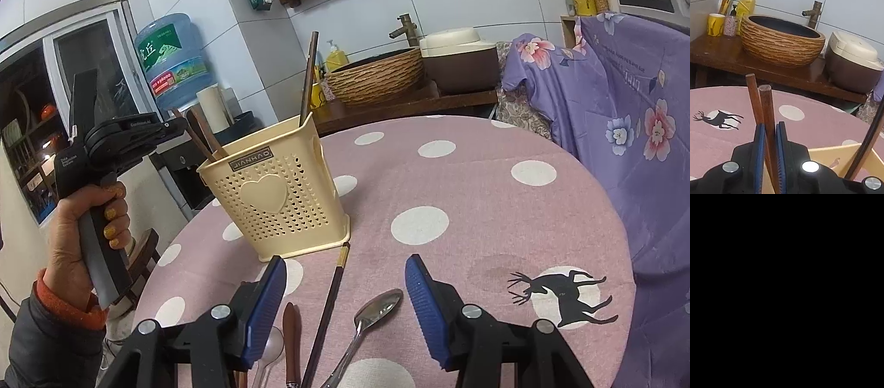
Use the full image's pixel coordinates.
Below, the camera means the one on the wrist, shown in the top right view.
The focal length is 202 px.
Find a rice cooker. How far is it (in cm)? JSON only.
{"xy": [855, 60], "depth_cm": 68.9}
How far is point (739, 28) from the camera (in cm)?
103.3
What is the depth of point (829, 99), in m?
0.811
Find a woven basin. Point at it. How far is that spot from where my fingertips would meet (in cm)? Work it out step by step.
Where the fingertips would meet: pixel (770, 129), depth ≈ 13.1 cm
Woven basin: pixel (783, 41), depth ≈ 73.3 cm
Forward = object depth - fingertip depth = 73.3 - 13.1 = 60.2 cm
Right of the fingertips ≈ 4.9 cm
Down from the fingertips ≈ -16.6 cm
Distance = √(forward² + right² + down²) = √(60.2² + 4.9² + (-16.6)²) = 62.6 cm
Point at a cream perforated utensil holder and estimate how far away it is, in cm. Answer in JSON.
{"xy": [852, 150], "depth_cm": 21.9}
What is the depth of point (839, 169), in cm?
22.9
